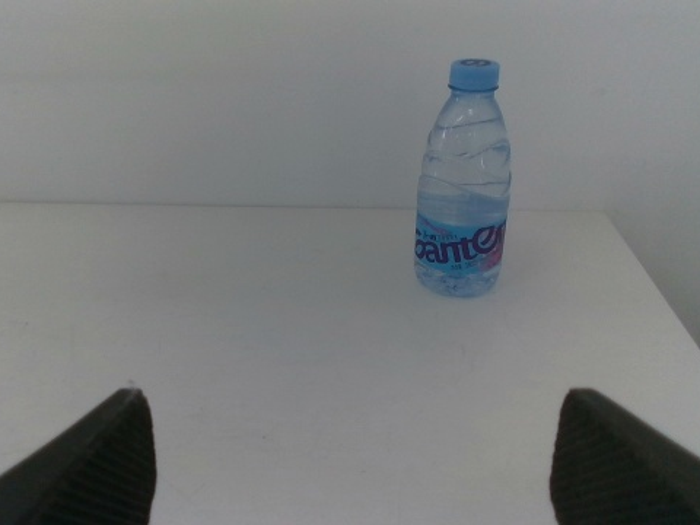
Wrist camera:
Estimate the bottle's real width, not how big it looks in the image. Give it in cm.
Around 5.9 cm across.

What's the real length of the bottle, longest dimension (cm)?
16.3 cm, roughly.

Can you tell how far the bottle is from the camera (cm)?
I'd say 44.6 cm.

